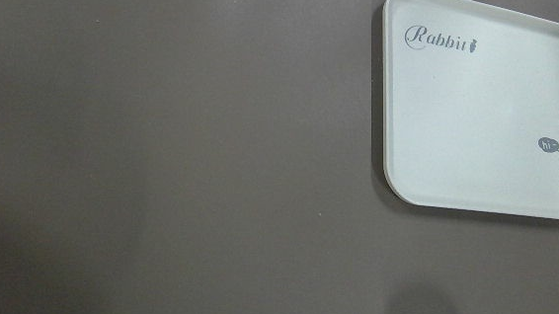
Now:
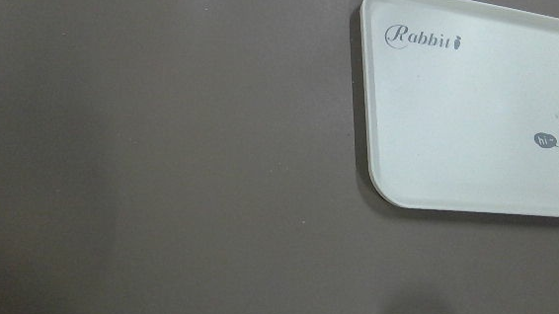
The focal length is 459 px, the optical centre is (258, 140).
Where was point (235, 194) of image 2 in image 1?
[258, 185]
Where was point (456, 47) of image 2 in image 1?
[472, 51]
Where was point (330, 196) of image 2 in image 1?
[346, 191]
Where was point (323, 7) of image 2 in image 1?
[347, 5]
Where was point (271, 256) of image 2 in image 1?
[289, 245]
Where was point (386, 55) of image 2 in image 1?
[405, 56]
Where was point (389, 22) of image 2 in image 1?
[410, 22]
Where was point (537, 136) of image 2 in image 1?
[541, 141]
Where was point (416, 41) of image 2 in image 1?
[434, 43]
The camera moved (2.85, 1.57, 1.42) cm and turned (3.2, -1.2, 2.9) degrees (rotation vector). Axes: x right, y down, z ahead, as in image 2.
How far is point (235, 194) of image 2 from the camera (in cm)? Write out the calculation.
Match in image 1: (258, 185)
Lens distortion: small
Corrected for the turn = (258, 185) rotated by (-3.2, 1.2, -2.9) degrees = (271, 211)
Disparity in x = 271 − 235 = 36 px
Pixels from centre = 271 − 258 = 13 px
Depth = (focal length × move right − pixels from centre × move ahead) / disparity = (459 × 2.85 − 13 × 1.42) / 36 = (1308.15 − 18.46) / 36 = 1289.69 / 36 = 35.8 cm
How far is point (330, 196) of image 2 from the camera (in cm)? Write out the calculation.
Match in image 1: (346, 191)
Lens distortion: small
Corrected for the turn = (346, 191) rotated by (-3.2, 1.2, -2.9) degrees = (360, 213)
Disparity in x = 360 − 330 = 30 px
Pixels from centre = 360 − 258 = 102 px
Depth = (focal length × move right − pixels from centre × move ahead) / disparity = (459 × 2.85 − 102 × 1.42) / 30 = (1308.15 − 144.84) / 30 = 1163.31 / 30 = 38.8 cm
